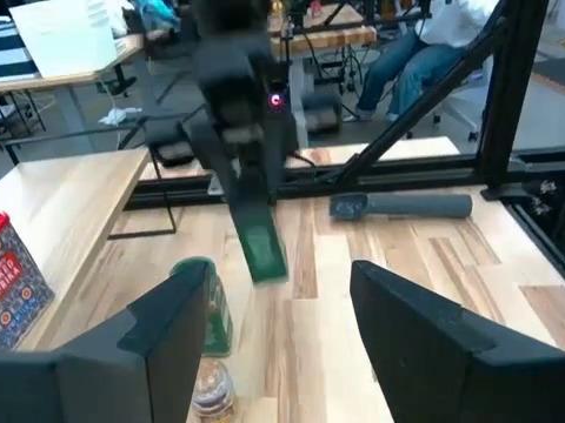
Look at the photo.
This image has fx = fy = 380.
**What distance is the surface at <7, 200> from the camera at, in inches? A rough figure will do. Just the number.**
17

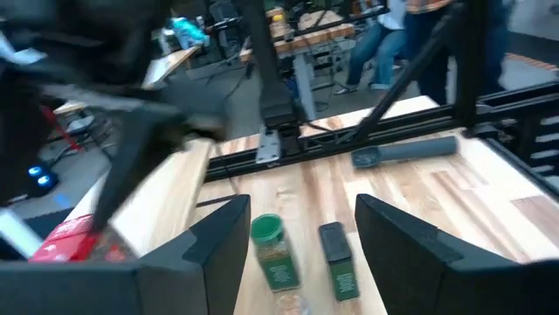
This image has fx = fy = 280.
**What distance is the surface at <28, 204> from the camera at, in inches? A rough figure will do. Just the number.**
111

